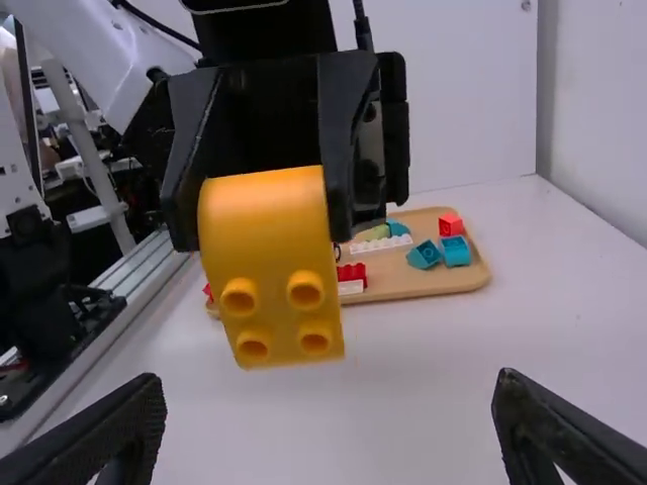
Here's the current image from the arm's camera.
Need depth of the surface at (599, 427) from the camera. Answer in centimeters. 6.4 cm
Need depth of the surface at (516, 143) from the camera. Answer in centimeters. 77.6 cm
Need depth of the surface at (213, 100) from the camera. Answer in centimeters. 12.4 cm
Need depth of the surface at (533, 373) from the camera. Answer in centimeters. 34.6 cm
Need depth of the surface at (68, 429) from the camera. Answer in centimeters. 6.6 cm
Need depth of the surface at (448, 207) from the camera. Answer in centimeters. 69.6 cm
